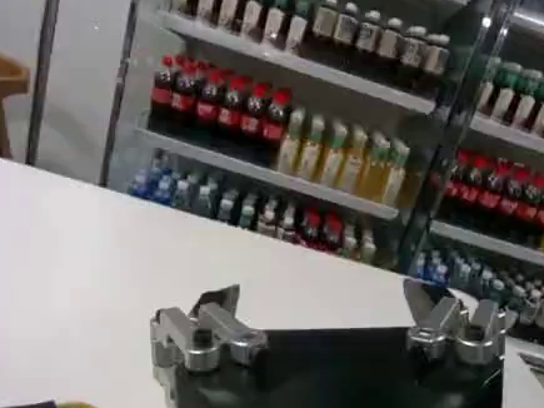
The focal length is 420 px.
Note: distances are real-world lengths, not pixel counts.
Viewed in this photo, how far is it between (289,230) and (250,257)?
2.774 feet

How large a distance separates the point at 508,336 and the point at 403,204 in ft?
2.129

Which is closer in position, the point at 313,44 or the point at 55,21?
the point at 313,44

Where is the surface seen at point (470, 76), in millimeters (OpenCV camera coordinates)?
(564, -360, 1118)

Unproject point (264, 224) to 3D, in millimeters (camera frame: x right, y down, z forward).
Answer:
(-21, 69, 1398)

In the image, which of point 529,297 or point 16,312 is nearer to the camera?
point 16,312

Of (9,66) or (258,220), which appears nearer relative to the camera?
(258,220)

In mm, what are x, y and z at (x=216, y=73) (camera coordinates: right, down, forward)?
(-171, -416, 1344)

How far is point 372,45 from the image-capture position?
4.118 ft

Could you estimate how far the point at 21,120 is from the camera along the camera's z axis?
2008 mm

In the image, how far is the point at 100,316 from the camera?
1.236 ft

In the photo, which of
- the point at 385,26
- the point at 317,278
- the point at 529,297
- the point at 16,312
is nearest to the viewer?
the point at 16,312

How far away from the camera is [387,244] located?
1.391 meters

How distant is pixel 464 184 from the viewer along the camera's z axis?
132.8cm

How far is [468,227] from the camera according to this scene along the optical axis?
136.5 cm

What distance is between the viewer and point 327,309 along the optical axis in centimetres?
48.7

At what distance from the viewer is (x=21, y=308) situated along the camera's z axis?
0.360 metres

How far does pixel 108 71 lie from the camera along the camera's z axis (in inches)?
74.92

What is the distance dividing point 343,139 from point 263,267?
2.828 feet

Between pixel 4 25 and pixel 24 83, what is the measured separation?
583mm

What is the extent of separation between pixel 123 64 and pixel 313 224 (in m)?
0.749

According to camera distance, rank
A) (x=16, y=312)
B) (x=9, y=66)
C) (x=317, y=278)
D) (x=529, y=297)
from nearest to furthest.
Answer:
1. (x=16, y=312)
2. (x=317, y=278)
3. (x=529, y=297)
4. (x=9, y=66)

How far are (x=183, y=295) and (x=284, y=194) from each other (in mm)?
1176
